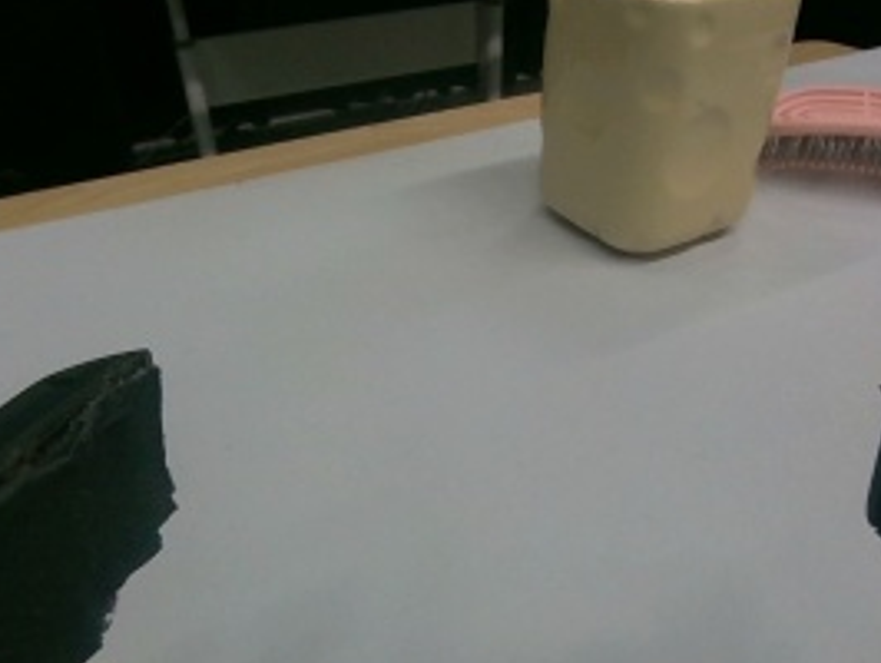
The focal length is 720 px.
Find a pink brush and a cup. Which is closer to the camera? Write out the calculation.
Pink brush: pixel (876, 130), depth ≈ 37.0 cm
Cup: pixel (667, 48), depth ≈ 26.9 cm
Comparison: 26.9 < 37.0
Closer to the camera: cup
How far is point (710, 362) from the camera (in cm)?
27.0
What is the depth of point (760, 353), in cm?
27.5
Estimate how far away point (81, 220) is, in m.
0.37
